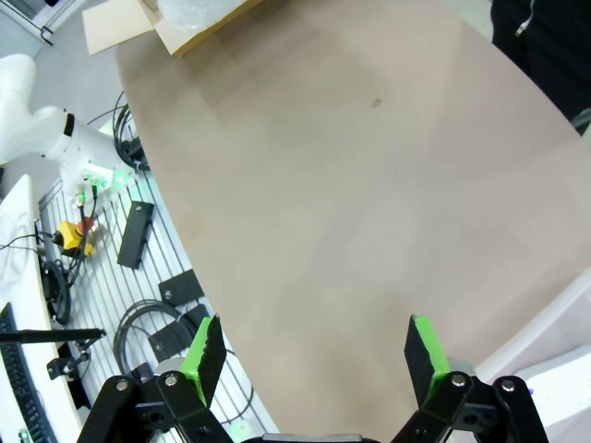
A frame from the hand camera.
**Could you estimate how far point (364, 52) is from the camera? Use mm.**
480 mm.

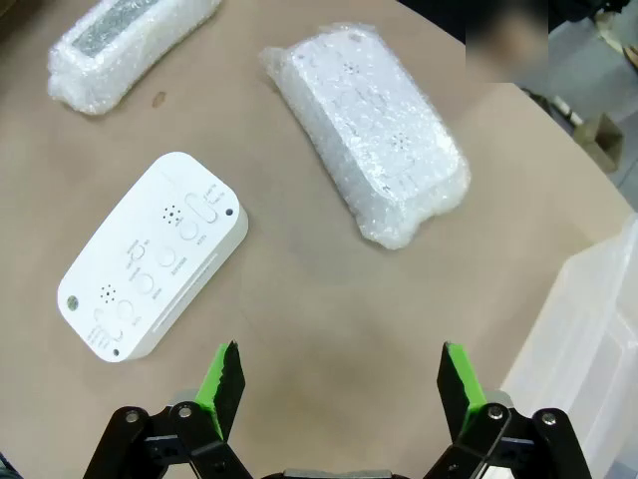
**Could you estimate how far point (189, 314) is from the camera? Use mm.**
245 mm.

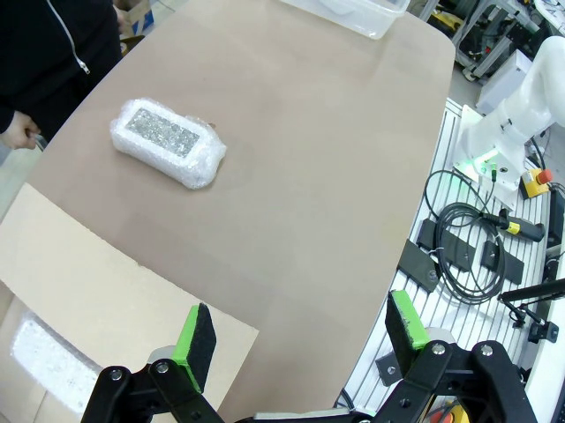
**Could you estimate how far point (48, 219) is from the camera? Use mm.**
301 mm.

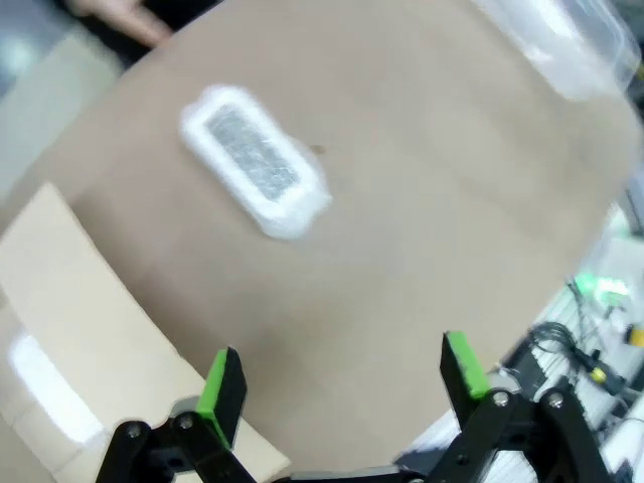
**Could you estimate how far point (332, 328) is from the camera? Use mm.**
409 mm.

